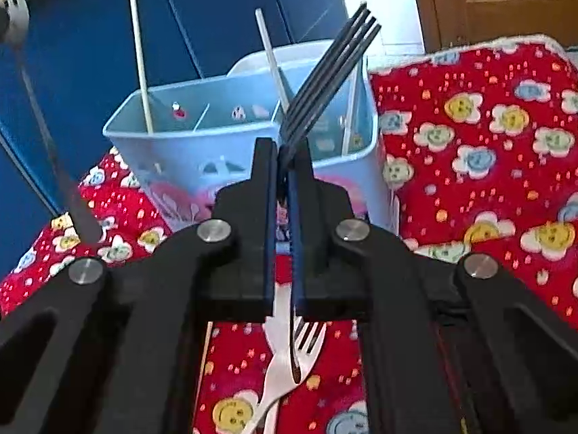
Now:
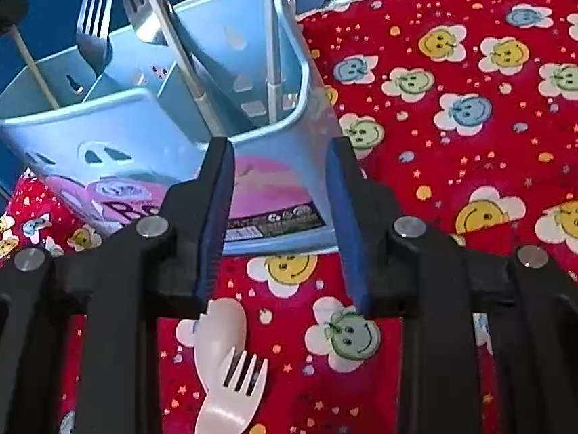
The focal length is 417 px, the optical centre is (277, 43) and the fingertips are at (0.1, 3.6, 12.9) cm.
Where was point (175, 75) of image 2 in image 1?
[279, 114]
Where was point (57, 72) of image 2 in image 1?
[164, 100]
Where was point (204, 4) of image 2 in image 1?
[290, 59]
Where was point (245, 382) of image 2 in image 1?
[306, 342]
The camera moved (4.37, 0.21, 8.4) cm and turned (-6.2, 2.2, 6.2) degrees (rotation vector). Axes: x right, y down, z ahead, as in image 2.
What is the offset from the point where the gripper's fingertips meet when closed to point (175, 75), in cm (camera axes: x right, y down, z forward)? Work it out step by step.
Same point in image 1: (279, 114)
Lens distortion: small
With the camera's turn undone = (279, 114) rotated by (6.2, -2.2, -6.2) degrees = (268, 69)
Shift in x = 268 - 175 = 93 px
Pixels from centre = 268 - 277 = -9 px
Depth = (focal length * move right - pixels from centre * move ahead) / shift = (417 * 4.37 - (-9) * 8.4) / 93 = (1822.29 - (-75.6)) / 93 = 1897.89 / 93 = 20.4 cm
Right of the camera = (x - centre x) * depth / focal length = (175 - 277) * 20.4 / 417 = -5.0 cm
Down from the camera = (y - centre y) * depth / focal length = (75 - 43) * 20.4 / 417 = 1.6 cm
From the fingertips = (right, down, depth) - fingertips = (-5.0, 1.6, 20.4) - (0.1, 3.6, 12.9) = (-5.1, -2.0, 7.5) cm
Would closing now pinch that exact spot? no
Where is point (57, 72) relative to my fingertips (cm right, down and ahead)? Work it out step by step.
Same point in image 1: (164, 100)
Lens distortion: too large to triangulate
Depth: about 24.6 cm
Right of the camera: about -14.5 cm
Down from the camera: about 1.9 cm
From the fingertips = (right, down, depth) - fingertips = (-14.5, 1.9, 24.6) - (0.1, 3.6, 12.9) = (-14.6, -1.7, 11.7) cm
Would closing now pinch that exact spot? no
